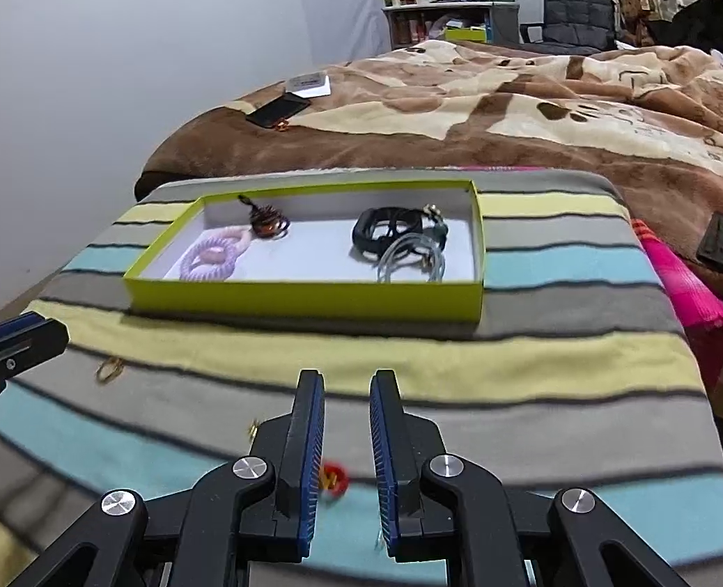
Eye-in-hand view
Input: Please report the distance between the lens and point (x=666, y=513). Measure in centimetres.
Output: Estimated at 14.5 cm.
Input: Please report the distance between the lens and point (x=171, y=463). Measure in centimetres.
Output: Estimated at 20.9 cm.
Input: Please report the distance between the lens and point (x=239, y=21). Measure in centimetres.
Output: Estimated at 156.5 cm.
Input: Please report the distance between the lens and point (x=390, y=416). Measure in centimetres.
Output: Estimated at 9.8 cm.
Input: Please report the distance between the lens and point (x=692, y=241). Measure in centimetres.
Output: Estimated at 42.1 cm.
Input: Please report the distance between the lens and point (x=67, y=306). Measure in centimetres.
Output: Estimated at 34.8 cm.
